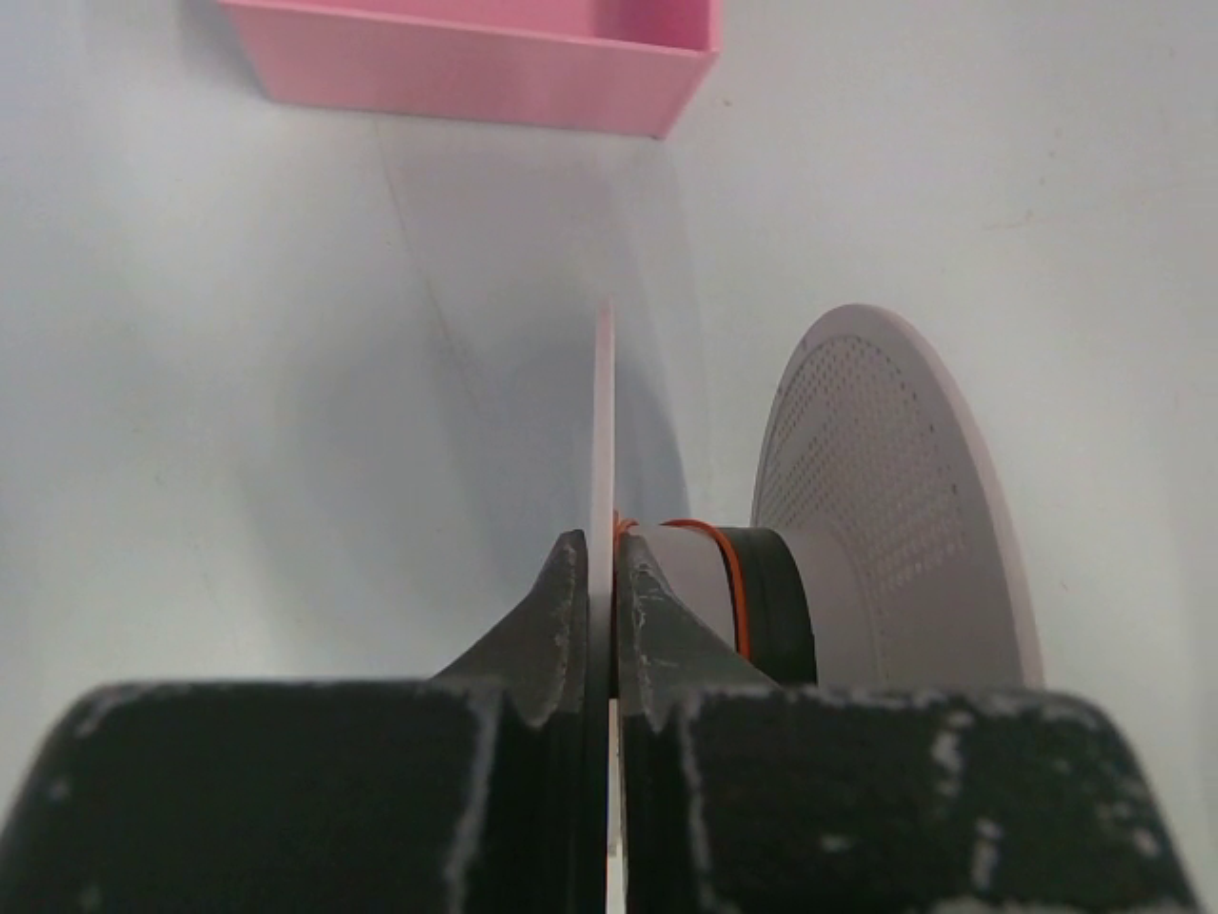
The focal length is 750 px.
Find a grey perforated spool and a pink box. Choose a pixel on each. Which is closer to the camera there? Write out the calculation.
Grey perforated spool: at (878, 484), depth ≈ 14.9 cm
Pink box: at (585, 65), depth ≈ 26.7 cm
Compare the depths: 14.9 < 26.7
Closer: grey perforated spool
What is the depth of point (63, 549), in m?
0.285
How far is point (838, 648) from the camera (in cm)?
15.9
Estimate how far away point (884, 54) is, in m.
0.353
